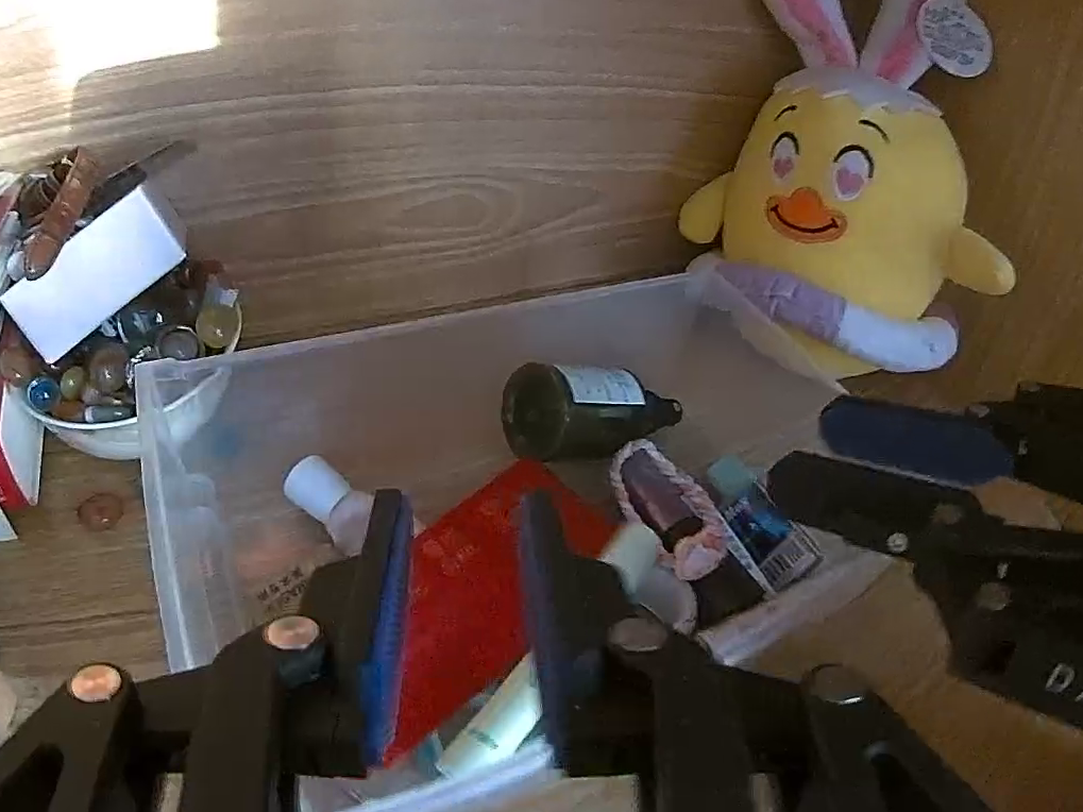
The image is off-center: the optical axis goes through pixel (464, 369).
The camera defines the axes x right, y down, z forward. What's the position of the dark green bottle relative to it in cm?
(3.5, 2.6, 25.0)
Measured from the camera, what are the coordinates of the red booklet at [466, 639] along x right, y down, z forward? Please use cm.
(-0.1, 9.2, 19.0)
